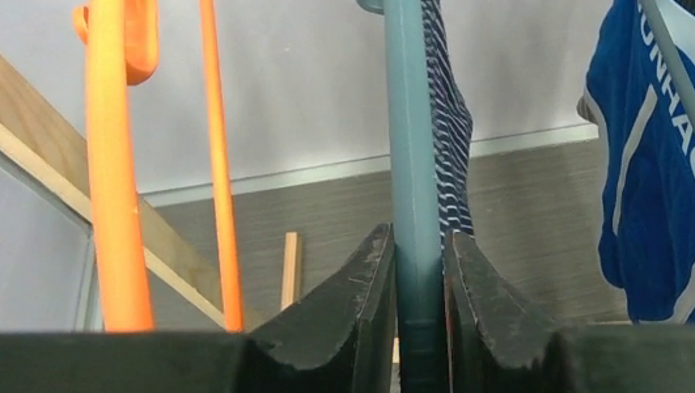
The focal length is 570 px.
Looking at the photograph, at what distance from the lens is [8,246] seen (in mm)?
607

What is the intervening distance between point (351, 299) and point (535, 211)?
573 millimetres

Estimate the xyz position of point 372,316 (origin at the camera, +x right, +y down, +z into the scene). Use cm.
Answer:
(0.4, 1.8, 8.8)

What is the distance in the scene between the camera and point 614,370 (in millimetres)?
32

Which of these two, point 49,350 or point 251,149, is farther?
point 251,149

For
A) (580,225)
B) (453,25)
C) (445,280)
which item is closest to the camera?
(445,280)

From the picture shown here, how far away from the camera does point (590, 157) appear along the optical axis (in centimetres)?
64.6

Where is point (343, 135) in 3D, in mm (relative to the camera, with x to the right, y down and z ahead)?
(-2, -71, 664)

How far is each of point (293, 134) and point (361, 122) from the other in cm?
7.9

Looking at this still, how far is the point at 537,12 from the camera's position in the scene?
1.722 ft

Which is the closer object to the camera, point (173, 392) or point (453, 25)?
point (173, 392)

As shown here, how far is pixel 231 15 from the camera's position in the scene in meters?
0.512

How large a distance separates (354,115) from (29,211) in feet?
1.169

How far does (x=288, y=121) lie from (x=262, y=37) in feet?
0.401

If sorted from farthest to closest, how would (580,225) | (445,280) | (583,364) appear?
1. (580,225)
2. (445,280)
3. (583,364)

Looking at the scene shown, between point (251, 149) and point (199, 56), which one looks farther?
point (251, 149)

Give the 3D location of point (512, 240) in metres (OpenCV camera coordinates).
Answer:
(0.184, 0.049, 0.614)

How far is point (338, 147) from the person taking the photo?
683mm

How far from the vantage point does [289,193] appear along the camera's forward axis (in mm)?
695

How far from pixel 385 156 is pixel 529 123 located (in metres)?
0.181

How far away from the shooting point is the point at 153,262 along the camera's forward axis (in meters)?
0.336

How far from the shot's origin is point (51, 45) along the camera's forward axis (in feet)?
1.781
